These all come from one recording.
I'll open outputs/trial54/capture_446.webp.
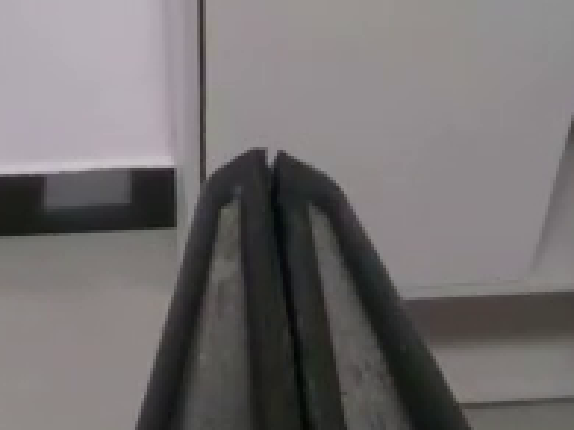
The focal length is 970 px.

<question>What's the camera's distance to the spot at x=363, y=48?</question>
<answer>0.467 metres.</answer>
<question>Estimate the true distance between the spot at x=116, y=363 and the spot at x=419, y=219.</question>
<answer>0.247 metres.</answer>
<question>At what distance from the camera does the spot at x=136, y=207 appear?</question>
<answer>0.747 metres.</answer>
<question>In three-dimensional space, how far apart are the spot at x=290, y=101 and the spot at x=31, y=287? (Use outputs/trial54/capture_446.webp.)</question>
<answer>0.317 metres.</answer>
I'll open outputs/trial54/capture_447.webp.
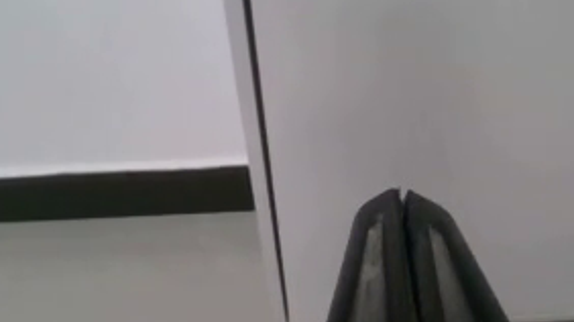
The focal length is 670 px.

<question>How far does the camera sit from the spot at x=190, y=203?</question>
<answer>0.617 metres.</answer>
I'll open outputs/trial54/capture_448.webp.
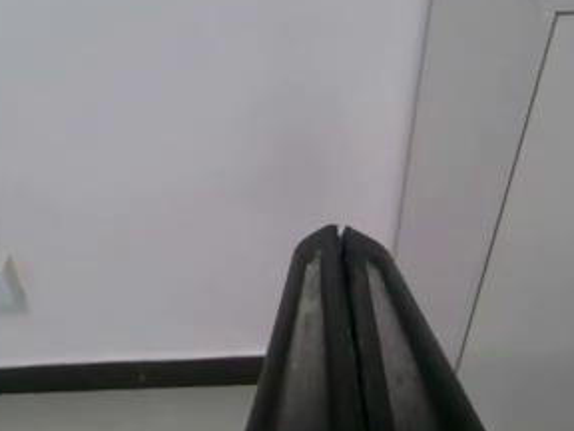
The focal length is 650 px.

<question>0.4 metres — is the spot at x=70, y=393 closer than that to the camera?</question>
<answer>No.</answer>
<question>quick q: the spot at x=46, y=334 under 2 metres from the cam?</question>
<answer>Yes.</answer>
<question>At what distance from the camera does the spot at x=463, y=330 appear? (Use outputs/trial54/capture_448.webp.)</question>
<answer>0.501 metres.</answer>
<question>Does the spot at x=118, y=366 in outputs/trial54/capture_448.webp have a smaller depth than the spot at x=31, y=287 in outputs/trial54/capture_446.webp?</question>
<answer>No.</answer>
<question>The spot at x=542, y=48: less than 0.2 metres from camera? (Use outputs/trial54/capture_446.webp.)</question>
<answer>No.</answer>
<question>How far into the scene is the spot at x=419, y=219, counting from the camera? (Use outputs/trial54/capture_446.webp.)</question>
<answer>0.541 metres.</answer>
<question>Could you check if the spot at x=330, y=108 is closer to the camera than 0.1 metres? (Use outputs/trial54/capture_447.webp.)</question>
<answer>No.</answer>
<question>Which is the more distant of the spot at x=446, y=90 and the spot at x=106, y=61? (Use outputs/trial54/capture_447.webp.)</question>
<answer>The spot at x=106, y=61.</answer>
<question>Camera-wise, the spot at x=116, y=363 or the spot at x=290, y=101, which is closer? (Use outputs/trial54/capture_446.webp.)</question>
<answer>The spot at x=290, y=101.</answer>
